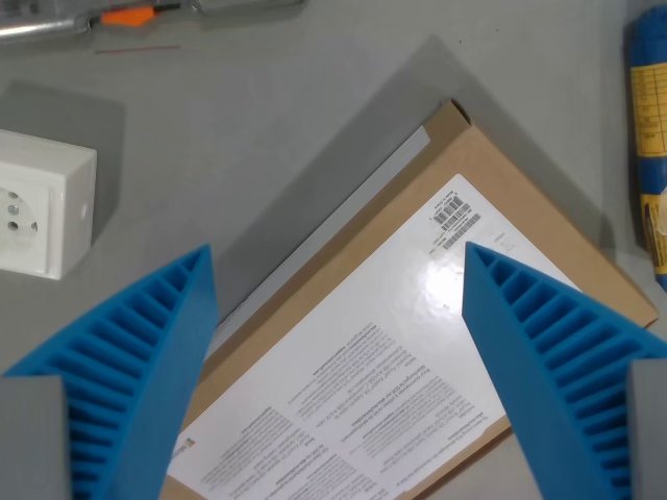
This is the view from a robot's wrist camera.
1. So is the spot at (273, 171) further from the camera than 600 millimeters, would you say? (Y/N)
N
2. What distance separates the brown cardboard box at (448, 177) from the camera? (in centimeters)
Around 30.2 centimeters
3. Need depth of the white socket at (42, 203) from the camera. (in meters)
Around 0.315 meters
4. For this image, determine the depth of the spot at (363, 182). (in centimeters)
Around 36.6 centimeters
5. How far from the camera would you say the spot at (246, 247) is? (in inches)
Around 15.1 inches
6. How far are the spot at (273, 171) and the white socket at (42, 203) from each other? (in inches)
Around 4.8 inches
